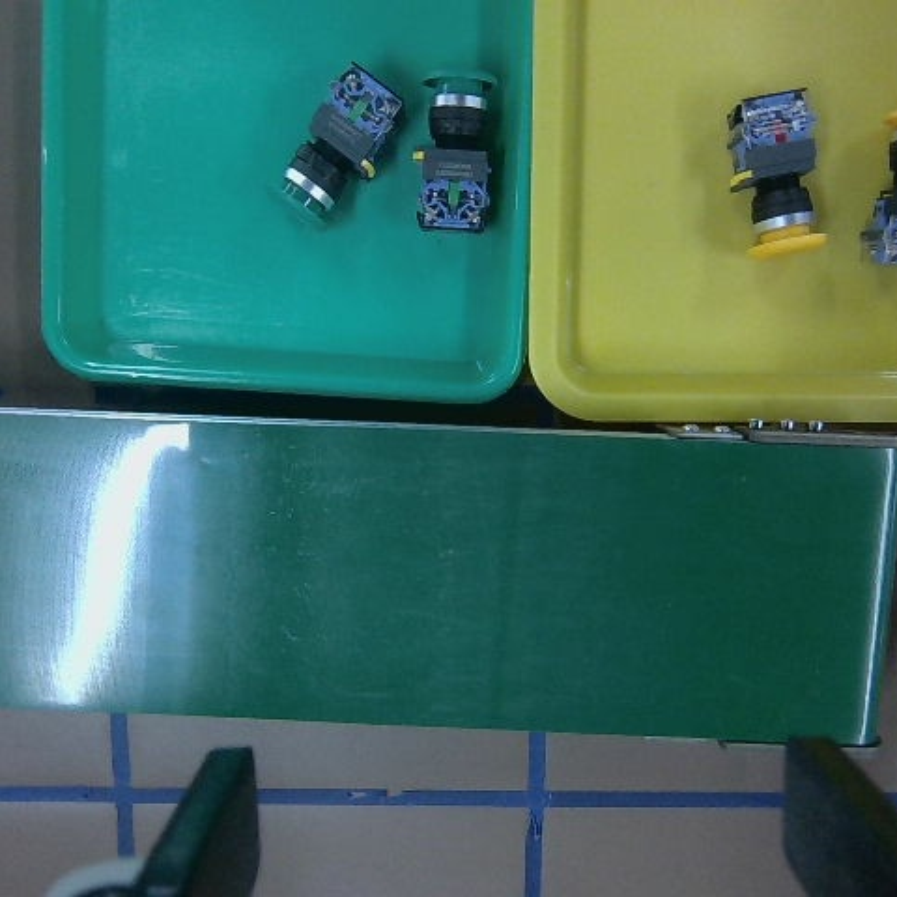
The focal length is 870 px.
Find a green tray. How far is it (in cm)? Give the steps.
Position in the image: (182, 271)
Edge pixels: (43, 200), (527, 200)
Size in pixels = 527 - 43 = 484 px
Real size ≈ 24.7 cm
Distance from the camera = focal length · real size / size in pixels = 870 · 24.7 / 484 = 44.4 cm
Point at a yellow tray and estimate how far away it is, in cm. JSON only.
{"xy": [656, 322], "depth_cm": 47.0}
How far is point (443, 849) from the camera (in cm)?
51.2
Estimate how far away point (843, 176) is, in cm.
46.1
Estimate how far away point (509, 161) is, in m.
0.450
